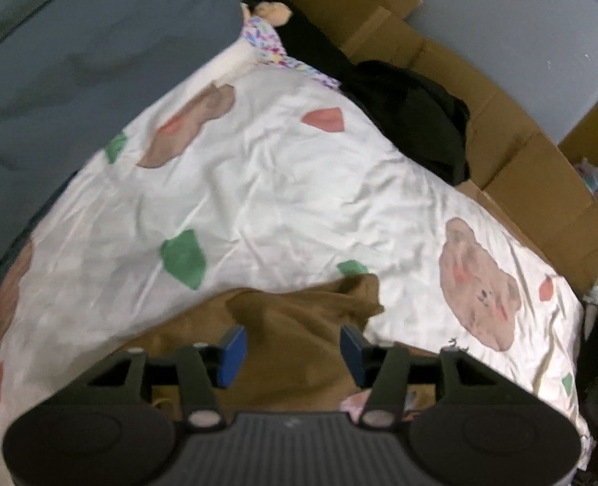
Let me know the depth of the white bear-print bedsheet at (295,187).
39.2 centimetres

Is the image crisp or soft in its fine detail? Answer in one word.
Soft

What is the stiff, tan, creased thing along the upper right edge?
It looks like a cardboard box.

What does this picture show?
A black robotic gripper with blue-tipped fingers is held over a white bear-print sheet with a piece of brown fabric on it, with cardboard and dark cloth nearby.

